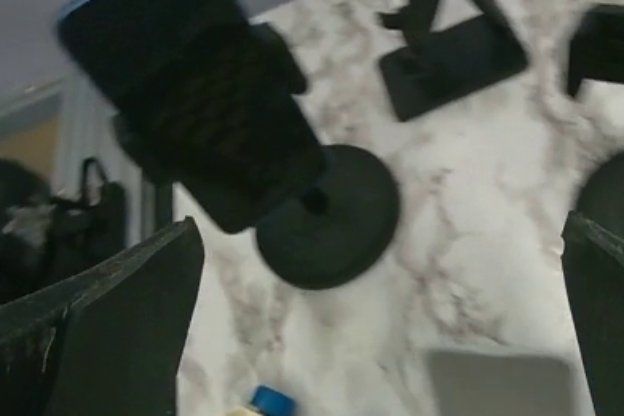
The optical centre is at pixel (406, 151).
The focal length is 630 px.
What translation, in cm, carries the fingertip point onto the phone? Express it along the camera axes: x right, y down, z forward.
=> (-9.6, -6.8, 11.3)
